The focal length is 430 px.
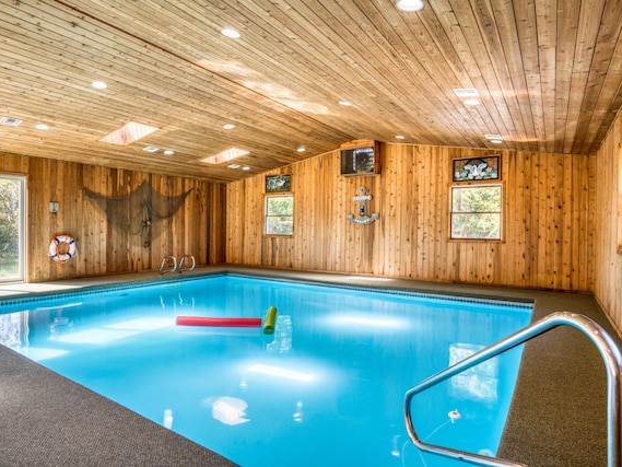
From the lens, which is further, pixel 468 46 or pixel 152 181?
pixel 152 181

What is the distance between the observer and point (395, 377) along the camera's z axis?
12.6ft

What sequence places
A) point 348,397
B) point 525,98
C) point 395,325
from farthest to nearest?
point 395,325
point 525,98
point 348,397

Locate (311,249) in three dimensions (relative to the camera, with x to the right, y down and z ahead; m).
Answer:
(0.00, 0.38, 9.96)

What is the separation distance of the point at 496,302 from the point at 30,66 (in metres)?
6.78

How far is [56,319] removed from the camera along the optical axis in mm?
5690

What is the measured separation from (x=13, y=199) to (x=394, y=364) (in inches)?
275

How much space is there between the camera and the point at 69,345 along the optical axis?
4.63m

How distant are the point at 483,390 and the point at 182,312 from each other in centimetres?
437

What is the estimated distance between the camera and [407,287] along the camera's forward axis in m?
7.47

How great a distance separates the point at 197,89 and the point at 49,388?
152 inches

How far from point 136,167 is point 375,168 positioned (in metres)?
5.00

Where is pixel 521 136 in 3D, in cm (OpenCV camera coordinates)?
(304, -140, 618)

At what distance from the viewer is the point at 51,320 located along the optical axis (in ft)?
18.4

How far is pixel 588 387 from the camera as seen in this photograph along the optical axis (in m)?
2.83

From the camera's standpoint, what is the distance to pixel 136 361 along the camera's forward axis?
4.19 meters

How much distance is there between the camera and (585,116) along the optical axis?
4.68 meters

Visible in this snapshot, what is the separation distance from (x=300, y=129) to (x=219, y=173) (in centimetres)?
325

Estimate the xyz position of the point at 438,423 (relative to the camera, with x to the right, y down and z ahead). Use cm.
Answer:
(89, 132, 298)

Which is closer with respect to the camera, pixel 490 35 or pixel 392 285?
pixel 490 35

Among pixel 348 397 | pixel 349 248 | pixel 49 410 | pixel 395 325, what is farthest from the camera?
pixel 349 248

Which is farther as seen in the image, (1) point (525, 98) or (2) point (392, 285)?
(2) point (392, 285)

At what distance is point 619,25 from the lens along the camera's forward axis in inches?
102
